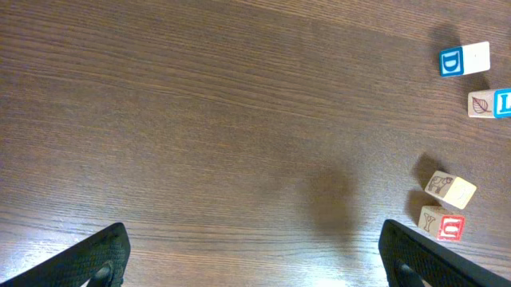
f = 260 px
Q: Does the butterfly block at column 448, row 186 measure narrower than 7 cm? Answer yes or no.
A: Yes.
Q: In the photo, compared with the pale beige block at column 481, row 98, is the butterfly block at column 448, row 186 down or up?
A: down
